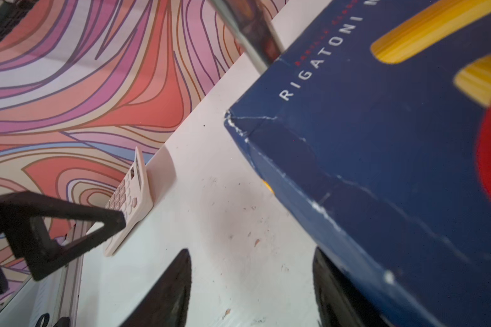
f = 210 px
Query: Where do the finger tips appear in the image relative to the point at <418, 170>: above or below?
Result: below
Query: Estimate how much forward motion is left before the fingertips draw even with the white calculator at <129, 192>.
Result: 23.1 centimeters
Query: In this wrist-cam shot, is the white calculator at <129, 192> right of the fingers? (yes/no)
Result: no
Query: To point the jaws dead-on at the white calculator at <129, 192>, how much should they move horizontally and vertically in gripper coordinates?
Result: left 20.4 centimeters / down 15.7 centimeters
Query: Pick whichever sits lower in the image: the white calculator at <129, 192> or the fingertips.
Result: the fingertips
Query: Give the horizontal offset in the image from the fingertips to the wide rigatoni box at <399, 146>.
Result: right 4.5 centimeters
